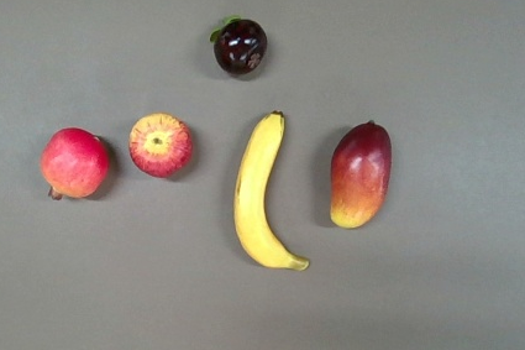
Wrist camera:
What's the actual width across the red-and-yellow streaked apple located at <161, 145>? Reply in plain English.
The width across the red-and-yellow streaked apple located at <161, 145> works out to 7.0 centimetres.
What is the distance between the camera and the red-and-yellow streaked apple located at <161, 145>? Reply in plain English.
The picture puts the red-and-yellow streaked apple located at <161, 145> at a depth of 53.0 centimetres.
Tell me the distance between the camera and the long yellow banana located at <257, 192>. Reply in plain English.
The long yellow banana located at <257, 192> sits 55.9 centimetres from the camera.
